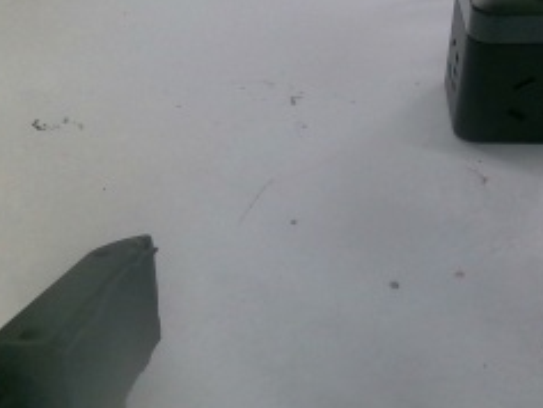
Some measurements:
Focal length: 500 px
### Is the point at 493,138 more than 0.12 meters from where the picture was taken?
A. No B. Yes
B. Yes

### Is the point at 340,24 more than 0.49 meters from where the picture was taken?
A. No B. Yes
A. No

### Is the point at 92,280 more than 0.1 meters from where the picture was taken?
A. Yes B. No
B. No

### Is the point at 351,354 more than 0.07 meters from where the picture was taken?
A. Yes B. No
A. Yes

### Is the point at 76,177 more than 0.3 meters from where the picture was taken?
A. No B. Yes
A. No

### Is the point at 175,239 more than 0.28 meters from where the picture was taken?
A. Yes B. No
B. No

